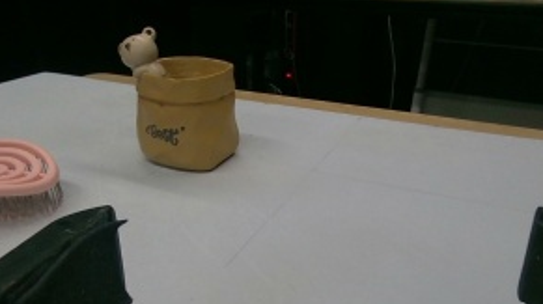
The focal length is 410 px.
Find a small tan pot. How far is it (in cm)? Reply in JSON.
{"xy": [187, 127], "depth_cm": 31.2}
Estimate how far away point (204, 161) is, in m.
0.33
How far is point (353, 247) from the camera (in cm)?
24.7
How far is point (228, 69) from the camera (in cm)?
31.4
